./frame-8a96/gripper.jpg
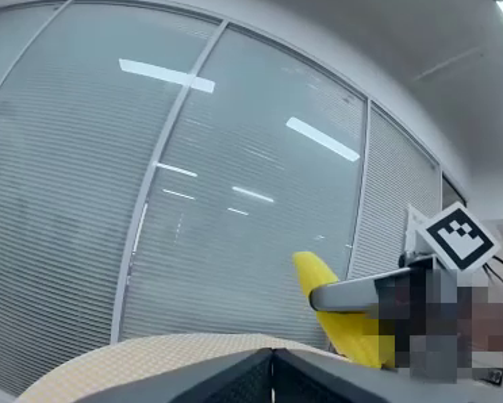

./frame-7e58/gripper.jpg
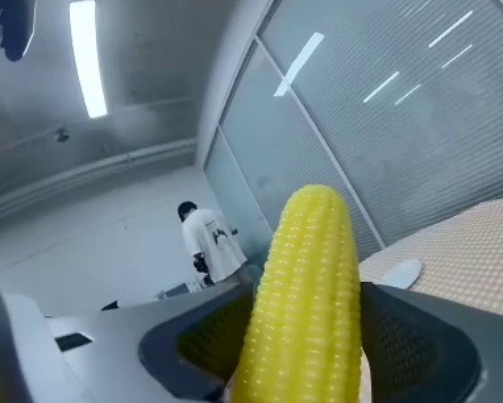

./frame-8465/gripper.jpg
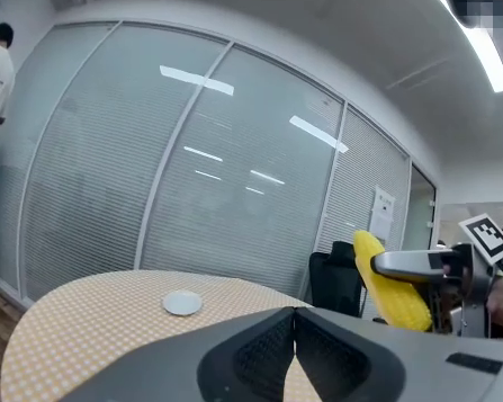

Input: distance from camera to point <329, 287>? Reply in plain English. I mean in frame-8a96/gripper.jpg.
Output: In camera coordinates, point <329, 287> has a depth of 16.4 cm.
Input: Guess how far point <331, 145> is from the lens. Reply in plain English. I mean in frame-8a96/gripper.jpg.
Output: The image puts point <331, 145> at a depth of 115.3 cm.
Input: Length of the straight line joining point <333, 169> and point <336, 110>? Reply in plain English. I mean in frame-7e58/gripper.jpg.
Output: The distance of point <333, 169> from point <336, 110> is about 34.3 cm.
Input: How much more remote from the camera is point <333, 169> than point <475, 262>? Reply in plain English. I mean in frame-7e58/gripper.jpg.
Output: With point <475, 262> set to zero depth, point <333, 169> sits at 81.1 cm.
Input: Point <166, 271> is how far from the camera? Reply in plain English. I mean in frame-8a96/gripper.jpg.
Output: In camera coordinates, point <166, 271> has a depth of 75.6 cm.
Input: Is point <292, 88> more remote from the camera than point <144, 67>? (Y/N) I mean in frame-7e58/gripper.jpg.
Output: N
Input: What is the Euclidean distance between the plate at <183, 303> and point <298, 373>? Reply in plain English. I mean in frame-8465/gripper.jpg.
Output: From the plate at <183, 303> to point <298, 373> it is 40.0 cm.
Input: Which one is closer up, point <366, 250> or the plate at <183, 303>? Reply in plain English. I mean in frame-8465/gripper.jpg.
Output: Between the plate at <183, 303> and point <366, 250>, the nearer to the camera turns out to be point <366, 250>.
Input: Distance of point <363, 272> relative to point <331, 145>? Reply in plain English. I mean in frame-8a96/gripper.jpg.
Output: Going straight from point <331, 145> to point <363, 272> covers 77.3 cm.
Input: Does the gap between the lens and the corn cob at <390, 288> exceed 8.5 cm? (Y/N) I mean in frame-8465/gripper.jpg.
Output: Y
